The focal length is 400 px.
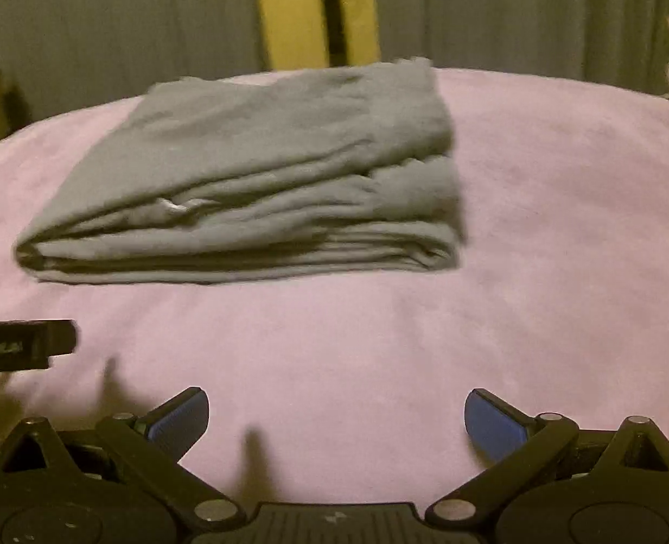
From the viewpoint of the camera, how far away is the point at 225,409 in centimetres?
18.6

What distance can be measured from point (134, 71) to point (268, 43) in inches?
20.02

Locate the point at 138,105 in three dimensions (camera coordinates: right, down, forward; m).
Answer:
(-0.205, -0.178, 0.366)

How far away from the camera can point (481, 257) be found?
0.245 m

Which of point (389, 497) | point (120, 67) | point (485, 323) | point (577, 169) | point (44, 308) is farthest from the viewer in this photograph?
point (120, 67)

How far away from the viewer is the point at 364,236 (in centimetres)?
23.2

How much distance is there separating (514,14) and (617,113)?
0.812 metres

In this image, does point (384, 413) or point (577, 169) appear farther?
point (577, 169)

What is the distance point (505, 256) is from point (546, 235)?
0.140ft

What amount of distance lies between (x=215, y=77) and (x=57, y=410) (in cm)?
127.9

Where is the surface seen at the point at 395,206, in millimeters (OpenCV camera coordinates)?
(34, -37, 222)

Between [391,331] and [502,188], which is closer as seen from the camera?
[391,331]

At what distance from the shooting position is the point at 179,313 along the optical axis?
234 mm

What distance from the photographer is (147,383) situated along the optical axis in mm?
200

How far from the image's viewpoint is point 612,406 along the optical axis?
16.0 cm

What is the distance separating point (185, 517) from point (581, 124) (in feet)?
1.631

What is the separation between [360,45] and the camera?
1131 mm

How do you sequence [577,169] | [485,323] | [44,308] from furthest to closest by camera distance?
[577,169] → [44,308] → [485,323]

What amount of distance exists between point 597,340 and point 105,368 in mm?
285

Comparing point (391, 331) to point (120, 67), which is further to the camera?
point (120, 67)

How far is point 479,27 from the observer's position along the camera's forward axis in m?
1.017

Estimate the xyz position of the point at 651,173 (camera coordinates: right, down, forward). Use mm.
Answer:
(316, -105, 305)

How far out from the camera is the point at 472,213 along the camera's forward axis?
276 millimetres
